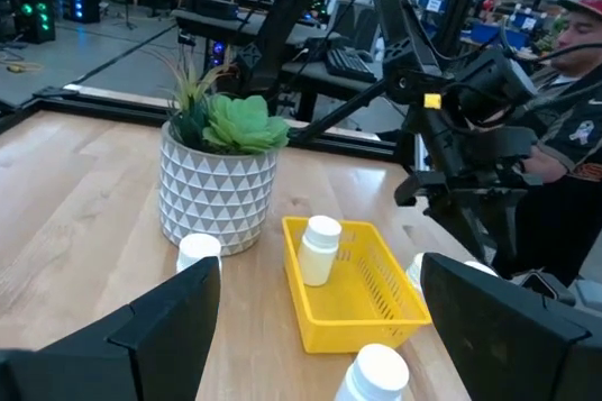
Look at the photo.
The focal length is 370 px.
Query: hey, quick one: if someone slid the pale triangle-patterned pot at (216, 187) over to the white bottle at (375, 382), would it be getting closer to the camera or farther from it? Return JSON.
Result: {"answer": "closer"}
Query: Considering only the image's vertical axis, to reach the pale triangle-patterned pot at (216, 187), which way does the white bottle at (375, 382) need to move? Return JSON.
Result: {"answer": "up"}
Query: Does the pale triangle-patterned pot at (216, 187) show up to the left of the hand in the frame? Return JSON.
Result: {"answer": true}
